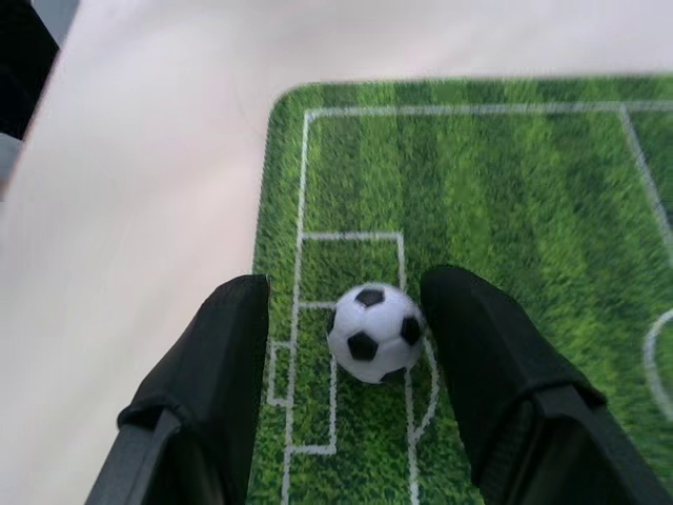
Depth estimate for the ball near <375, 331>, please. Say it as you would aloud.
Nine centimetres
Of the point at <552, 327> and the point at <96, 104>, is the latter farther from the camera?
Yep
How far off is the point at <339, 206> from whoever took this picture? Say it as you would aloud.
Thirteen centimetres
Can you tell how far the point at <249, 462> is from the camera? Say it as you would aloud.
Seven centimetres
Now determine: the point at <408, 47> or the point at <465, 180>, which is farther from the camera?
The point at <408, 47>
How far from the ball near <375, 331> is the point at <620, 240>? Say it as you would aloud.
Eight centimetres
